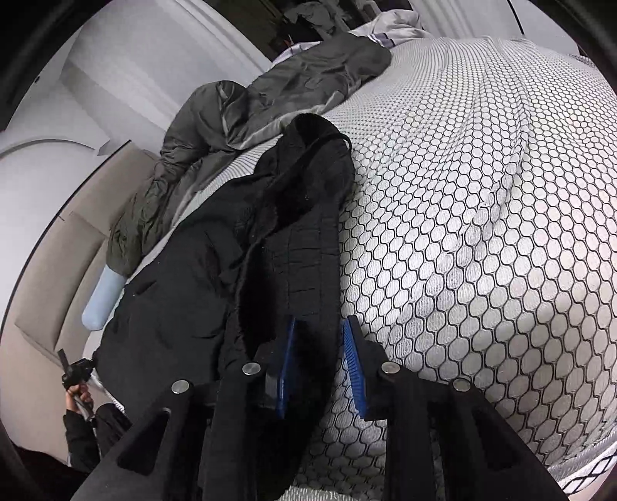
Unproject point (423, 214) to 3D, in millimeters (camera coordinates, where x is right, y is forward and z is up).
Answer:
(78, 153, 32)

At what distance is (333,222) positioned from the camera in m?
0.169

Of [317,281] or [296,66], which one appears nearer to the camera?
[317,281]

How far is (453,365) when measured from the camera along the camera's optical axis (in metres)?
0.092

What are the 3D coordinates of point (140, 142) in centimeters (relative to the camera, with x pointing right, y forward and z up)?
(-182.6, 176.4, 124.3)

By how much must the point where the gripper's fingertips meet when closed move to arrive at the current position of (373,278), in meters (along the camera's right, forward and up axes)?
(0.038, 0.021, 0.025)

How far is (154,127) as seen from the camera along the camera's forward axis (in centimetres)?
163.3

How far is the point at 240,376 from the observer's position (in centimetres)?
7.3

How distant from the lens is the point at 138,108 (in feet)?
4.777

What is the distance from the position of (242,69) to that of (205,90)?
1.146 metres

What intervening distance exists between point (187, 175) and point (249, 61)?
1.339 m

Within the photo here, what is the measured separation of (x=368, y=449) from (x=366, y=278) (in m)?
0.105

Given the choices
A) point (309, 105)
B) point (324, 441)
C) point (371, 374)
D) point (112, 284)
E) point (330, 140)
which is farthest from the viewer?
point (112, 284)

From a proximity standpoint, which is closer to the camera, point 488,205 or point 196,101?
point 488,205

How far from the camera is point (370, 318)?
0.135 m

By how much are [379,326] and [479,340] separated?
0.191ft

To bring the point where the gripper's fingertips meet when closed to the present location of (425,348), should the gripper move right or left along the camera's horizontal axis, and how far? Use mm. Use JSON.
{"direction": "right", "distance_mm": 56}

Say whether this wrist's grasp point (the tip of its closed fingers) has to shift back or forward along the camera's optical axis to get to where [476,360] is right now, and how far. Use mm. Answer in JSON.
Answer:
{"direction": "back", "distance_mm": 44}

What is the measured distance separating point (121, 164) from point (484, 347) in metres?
2.877

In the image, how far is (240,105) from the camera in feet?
2.433

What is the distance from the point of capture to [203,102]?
0.704 metres

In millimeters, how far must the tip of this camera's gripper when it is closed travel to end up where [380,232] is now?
84

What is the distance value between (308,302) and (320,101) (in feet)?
1.733

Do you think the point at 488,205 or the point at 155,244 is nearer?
the point at 488,205

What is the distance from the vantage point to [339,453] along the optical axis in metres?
0.093

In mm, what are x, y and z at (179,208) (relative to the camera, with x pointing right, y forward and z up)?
(-541, 831, 210)

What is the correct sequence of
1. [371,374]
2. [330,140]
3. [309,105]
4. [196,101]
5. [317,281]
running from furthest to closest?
[196,101] → [309,105] → [330,140] → [317,281] → [371,374]
